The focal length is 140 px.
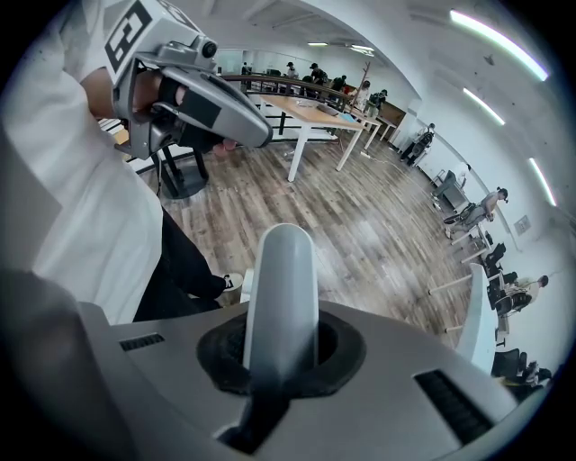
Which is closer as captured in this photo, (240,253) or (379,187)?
(240,253)

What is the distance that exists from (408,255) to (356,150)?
2.44 metres

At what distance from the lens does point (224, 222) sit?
117.1 cm

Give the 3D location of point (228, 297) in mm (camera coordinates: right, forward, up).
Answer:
(-421, 880, -501)

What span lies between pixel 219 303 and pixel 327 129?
11.763 ft

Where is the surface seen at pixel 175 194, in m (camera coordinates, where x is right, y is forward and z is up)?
(-1.161, 1.178, 0.364)

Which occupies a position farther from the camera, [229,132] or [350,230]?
[350,230]

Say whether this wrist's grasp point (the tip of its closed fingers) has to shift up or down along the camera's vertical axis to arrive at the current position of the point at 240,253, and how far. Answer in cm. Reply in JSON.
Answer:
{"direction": "down", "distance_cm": 15.0}

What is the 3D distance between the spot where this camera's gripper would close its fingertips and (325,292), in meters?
1.08

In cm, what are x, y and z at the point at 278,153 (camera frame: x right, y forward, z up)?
(-11.7, 190.2, 113.7)

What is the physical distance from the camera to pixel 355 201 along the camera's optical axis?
1.66 meters

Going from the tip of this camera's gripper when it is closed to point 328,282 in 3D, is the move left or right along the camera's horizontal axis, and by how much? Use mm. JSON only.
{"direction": "right", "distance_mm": 356}

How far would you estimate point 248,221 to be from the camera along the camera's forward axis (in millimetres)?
1227

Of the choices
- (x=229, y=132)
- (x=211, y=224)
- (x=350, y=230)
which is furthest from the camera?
(x=350, y=230)

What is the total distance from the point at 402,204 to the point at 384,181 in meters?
0.56

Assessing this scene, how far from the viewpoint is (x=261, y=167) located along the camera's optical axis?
1653 millimetres

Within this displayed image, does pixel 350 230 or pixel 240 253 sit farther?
pixel 350 230

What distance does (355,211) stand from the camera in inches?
61.58

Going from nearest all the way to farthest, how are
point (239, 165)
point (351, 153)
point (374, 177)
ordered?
1. point (239, 165)
2. point (374, 177)
3. point (351, 153)

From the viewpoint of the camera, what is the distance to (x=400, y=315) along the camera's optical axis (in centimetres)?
98.2

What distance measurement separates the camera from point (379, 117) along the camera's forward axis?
3.40 metres

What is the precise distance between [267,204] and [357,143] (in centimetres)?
321.3

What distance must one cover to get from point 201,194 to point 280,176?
3.101 feet

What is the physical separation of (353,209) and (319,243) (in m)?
0.72

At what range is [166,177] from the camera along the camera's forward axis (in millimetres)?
989

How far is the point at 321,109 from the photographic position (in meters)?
1.24

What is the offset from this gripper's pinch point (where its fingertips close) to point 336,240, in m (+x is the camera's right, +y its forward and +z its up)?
(0.497, 1.180, -0.068)
